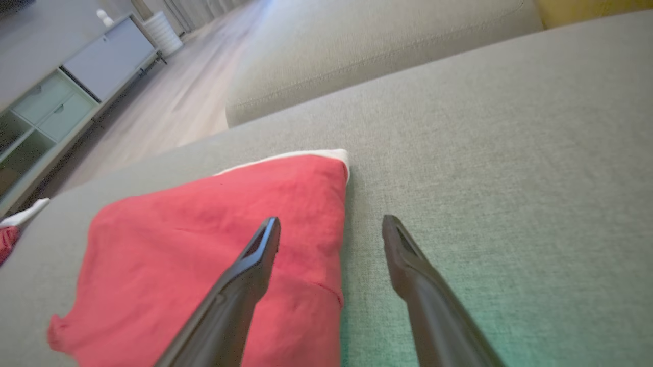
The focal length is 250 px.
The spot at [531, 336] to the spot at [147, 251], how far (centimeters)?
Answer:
19.3 centimeters.
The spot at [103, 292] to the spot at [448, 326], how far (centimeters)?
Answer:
17.1 centimeters.
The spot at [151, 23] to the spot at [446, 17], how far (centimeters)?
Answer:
326.8 centimeters.
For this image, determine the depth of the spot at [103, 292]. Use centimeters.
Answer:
13.5 centimeters.
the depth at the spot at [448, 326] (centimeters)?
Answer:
6.1 centimeters.
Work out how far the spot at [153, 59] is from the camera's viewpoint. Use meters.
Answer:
2.569 meters.
